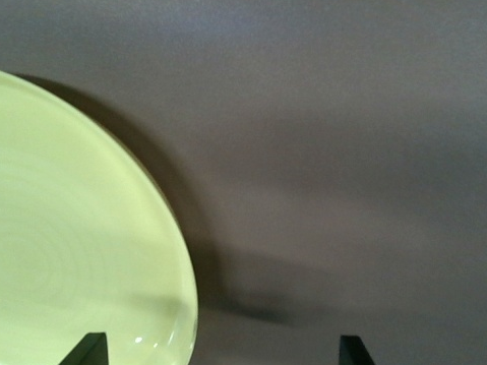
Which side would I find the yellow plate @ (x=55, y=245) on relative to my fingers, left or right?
left
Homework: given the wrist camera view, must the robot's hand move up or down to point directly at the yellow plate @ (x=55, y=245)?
up
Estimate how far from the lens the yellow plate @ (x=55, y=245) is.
0.177 meters
